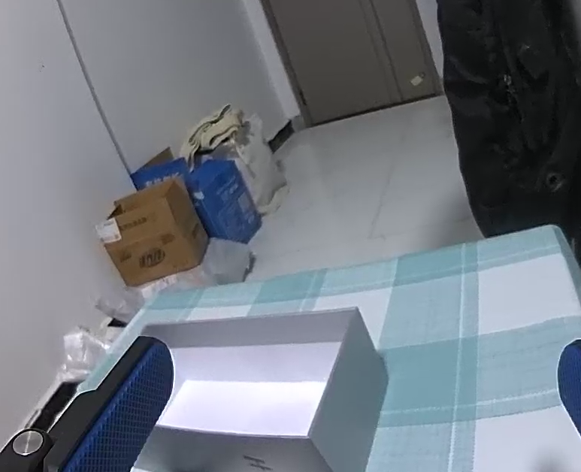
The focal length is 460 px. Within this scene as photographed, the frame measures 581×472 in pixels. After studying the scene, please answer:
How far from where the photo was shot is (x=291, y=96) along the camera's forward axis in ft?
8.750

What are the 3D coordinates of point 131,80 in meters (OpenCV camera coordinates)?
(-0.602, -0.557, 1.576)

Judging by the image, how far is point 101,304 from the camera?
4.295 feet

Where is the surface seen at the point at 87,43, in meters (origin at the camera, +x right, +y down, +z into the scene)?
(-0.716, -0.630, 1.377)

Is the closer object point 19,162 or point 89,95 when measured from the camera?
point 19,162

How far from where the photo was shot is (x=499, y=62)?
406 millimetres

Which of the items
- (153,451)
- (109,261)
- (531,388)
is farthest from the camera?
(109,261)

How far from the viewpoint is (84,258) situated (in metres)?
1.302

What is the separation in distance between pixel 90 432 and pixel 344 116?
2.718 m

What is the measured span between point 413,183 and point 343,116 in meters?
1.229

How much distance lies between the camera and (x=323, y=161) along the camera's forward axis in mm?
2103

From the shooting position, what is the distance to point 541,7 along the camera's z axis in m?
0.379

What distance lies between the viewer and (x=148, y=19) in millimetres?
1668

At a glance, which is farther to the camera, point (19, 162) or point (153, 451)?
point (19, 162)

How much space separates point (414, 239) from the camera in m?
1.246

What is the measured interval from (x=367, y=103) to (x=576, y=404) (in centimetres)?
263.4

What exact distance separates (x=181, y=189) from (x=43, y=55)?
621 mm

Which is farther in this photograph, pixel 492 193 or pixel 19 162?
pixel 19 162

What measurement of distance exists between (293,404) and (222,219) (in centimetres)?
122.8

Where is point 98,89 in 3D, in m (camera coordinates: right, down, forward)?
(-0.663, -0.473, 1.420)

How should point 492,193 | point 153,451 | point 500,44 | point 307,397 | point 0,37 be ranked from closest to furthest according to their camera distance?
point 153,451 < point 307,397 < point 500,44 < point 492,193 < point 0,37

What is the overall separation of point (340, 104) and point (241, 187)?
124.0 centimetres

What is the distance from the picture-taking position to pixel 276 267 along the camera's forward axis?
55.17 inches
